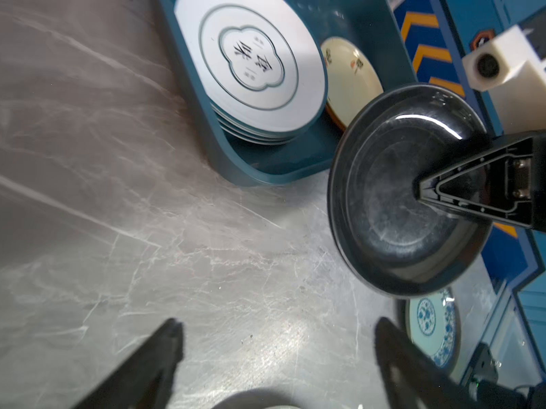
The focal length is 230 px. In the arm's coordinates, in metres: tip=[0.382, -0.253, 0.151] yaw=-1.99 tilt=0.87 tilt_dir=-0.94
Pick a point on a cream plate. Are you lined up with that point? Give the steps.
Cream plate: at (355, 86)
Where the gripper would land if lowered vertically: (198, 297)
Offset right in the image ≈ 0.221 m
Offset up in the image ≈ 0.289 m
Image right, in the arm's axes = (cos(yaw), sin(yaw)) = (cos(-1.99), sin(-1.99)) = (-0.407, -0.913)
Image up, in the arm's axes = (-sin(yaw), cos(yaw)) = (0.913, -0.407)
Move = offset right × image right + offset up × image up = 0.221 × (-0.407, -0.913) + 0.289 × (0.913, -0.407) = (0.174, -0.319) m
New position = tip + move = (0.382, -0.253) + (0.174, -0.319) = (0.556, -0.572) m
Distance to move = √(0.174² + (-0.319)²) = 0.363 m
Lined up (within 0.02 m)? 0.363 ≥ 0.02, so no
